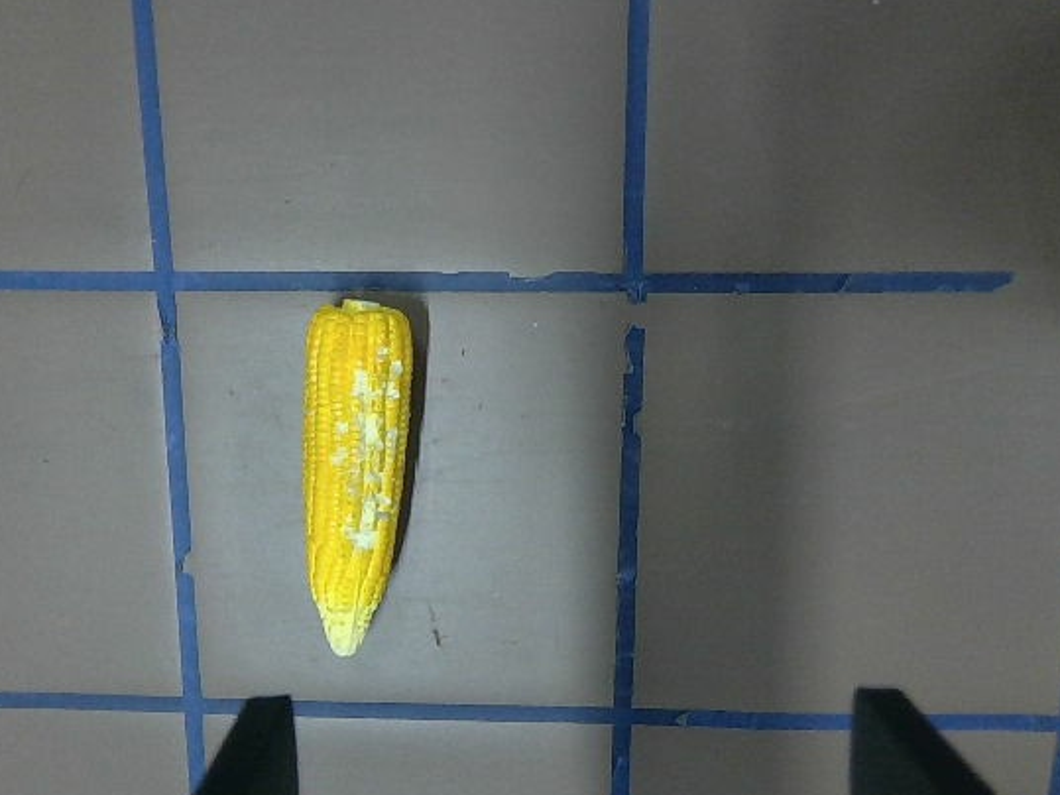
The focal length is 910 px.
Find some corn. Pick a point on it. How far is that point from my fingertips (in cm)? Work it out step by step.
Where the fingertips would meet: pixel (565, 713), depth ≈ 16.0 cm
Corn: pixel (360, 339), depth ≈ 42.8 cm
Forward = object depth - fingertip depth = 42.8 - 16.0 = 26.8 cm
Right of the fingertips ≈ -7.6 cm
Down from the fingertips ≈ -7.9 cm
Distance = sqrt(forward^2 + right^2 + down^2) = sqrt(26.8^2 + (-7.6)^2 + (-7.9)^2) = 29.0 cm
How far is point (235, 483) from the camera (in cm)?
48.8
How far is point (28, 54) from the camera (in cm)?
44.6
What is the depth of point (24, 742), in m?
0.53
